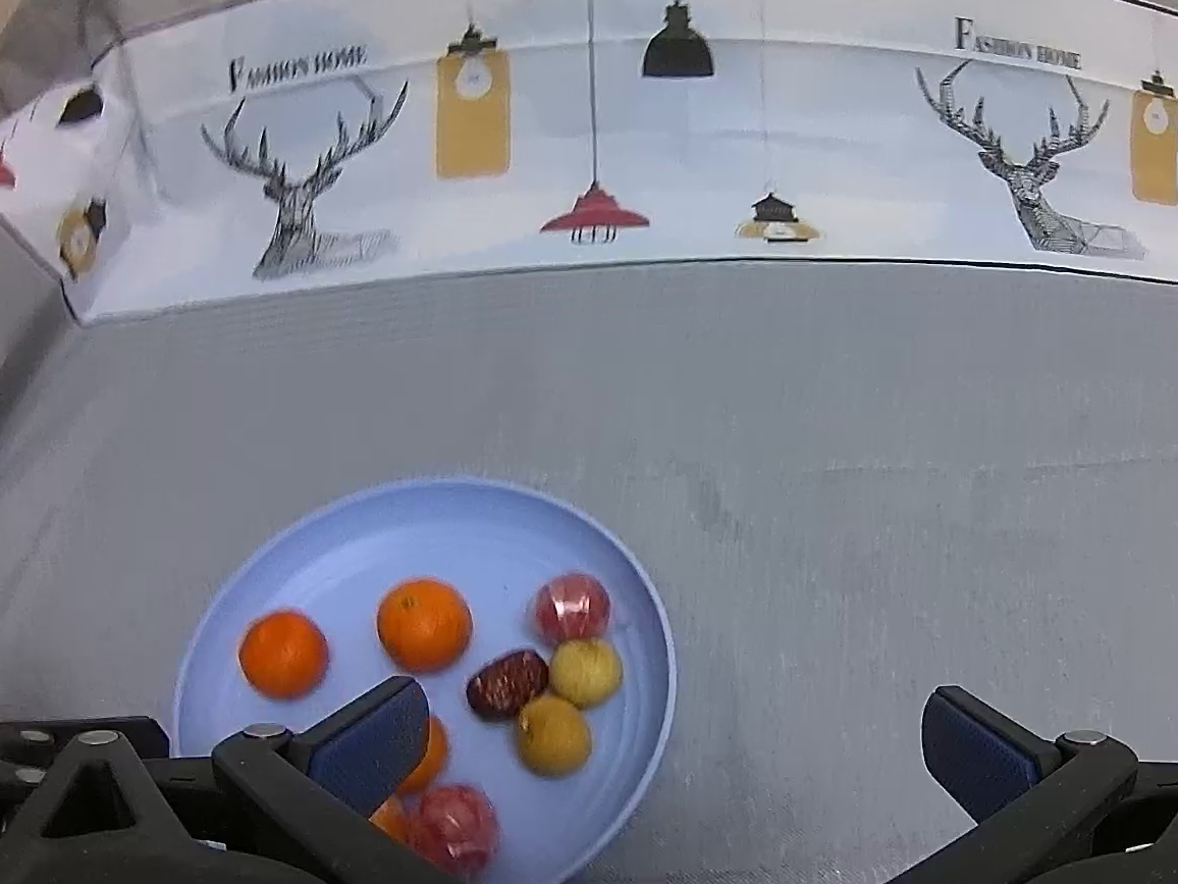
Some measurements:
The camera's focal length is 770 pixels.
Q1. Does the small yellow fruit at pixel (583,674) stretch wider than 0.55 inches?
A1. Yes

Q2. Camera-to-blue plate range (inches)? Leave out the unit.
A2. 12.9

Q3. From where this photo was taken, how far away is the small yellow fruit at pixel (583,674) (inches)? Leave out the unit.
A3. 10.6

